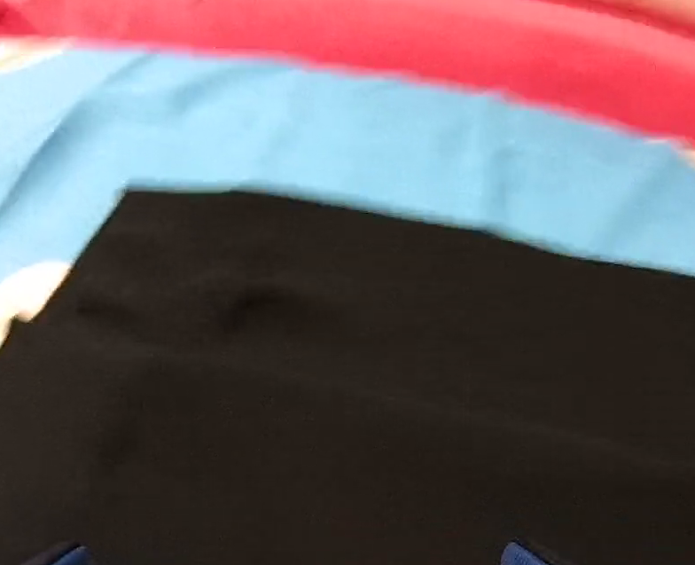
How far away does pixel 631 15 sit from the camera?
0.919 m

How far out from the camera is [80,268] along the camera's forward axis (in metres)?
0.290

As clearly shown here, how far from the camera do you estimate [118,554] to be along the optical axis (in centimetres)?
16.9

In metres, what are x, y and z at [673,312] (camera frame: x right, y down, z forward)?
(0.167, 0.010, 0.311)

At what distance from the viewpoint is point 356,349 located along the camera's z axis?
0.267 metres

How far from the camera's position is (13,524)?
169 mm

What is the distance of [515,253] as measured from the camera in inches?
13.03

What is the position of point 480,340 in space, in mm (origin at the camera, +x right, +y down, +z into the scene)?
(57, 24, 279)

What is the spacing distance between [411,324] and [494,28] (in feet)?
2.217

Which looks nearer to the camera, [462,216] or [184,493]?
[184,493]

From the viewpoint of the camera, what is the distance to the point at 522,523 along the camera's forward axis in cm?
17.6

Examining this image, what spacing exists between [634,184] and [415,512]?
1.052 feet

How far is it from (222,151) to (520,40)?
602mm

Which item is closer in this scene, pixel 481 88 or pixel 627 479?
pixel 627 479

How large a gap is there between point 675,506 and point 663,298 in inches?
6.76

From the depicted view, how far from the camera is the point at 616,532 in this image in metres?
0.170

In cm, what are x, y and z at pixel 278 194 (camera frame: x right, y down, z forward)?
(-3.5, -4.6, 34.4)

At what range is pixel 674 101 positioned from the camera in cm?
84.0

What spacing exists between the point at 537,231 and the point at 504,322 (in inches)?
3.50

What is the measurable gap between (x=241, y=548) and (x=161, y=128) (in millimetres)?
283

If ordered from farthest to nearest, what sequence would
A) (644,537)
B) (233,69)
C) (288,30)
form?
(288,30)
(233,69)
(644,537)

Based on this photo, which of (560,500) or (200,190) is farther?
(200,190)

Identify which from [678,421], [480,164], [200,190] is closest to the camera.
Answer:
[678,421]
